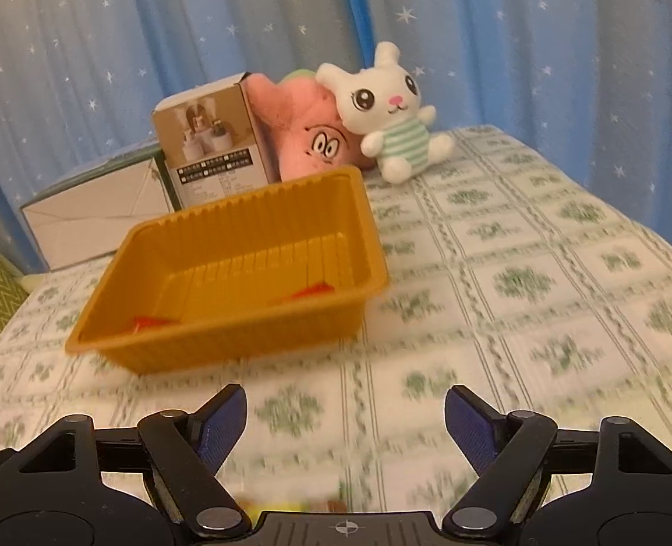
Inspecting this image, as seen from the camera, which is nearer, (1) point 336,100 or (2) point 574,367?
(2) point 574,367

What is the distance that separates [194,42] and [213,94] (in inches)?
13.74

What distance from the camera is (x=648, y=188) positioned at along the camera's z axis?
2.314 feet

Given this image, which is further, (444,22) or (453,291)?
(444,22)

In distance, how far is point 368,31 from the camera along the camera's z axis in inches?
26.22

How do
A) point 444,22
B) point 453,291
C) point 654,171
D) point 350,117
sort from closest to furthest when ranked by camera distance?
point 453,291, point 350,117, point 444,22, point 654,171

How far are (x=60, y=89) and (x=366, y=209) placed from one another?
3.139 ft

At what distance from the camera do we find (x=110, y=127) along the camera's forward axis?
0.890 metres

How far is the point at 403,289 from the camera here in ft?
1.245

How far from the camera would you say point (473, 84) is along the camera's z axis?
2.288ft

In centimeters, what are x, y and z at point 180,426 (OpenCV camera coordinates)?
(-3.5, 3.4, 9.0)

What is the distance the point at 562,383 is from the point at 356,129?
0.407 metres

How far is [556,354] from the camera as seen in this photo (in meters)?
0.276

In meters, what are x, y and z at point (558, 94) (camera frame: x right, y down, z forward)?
(0.418, -0.343, 0.699)

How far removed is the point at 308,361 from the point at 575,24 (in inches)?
29.32

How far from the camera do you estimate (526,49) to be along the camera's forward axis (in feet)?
2.201

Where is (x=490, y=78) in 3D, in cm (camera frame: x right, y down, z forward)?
(28.0, -35.9, 71.0)

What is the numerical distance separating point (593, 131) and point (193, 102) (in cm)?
72.5

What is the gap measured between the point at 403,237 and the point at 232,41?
59.4 centimetres

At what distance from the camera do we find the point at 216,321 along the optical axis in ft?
0.977

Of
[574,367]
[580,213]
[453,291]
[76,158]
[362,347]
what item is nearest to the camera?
[574,367]

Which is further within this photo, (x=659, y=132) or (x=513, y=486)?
(x=659, y=132)

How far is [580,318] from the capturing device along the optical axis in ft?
0.974
